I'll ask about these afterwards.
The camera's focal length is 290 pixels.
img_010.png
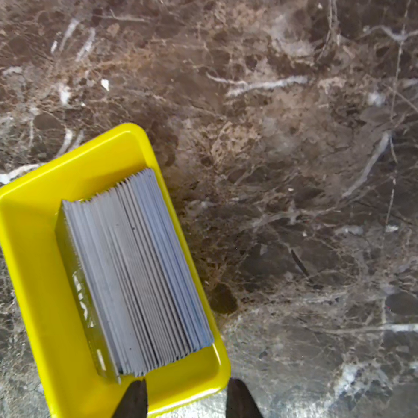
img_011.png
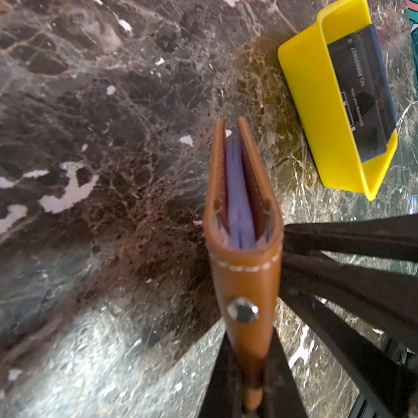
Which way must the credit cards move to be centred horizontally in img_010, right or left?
right
